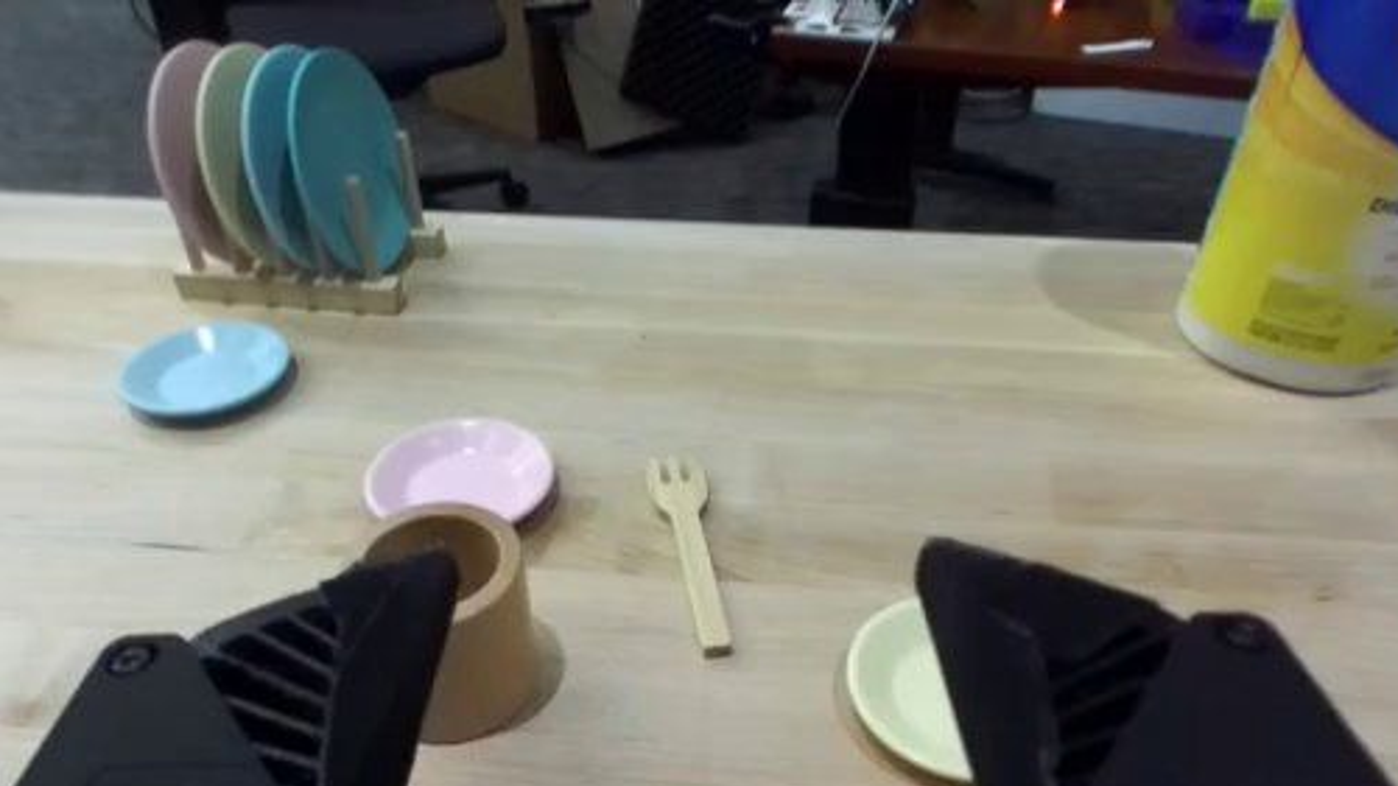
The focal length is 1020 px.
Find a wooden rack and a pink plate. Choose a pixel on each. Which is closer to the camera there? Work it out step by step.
Wooden rack: at (272, 283), depth ~ 55.3 cm
Pink plate: at (459, 460), depth ~ 45.0 cm
Comparison: 45.0 < 55.3
Closer: pink plate
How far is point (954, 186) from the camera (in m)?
2.661
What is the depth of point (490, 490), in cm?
43.5
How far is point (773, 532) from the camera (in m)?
0.424
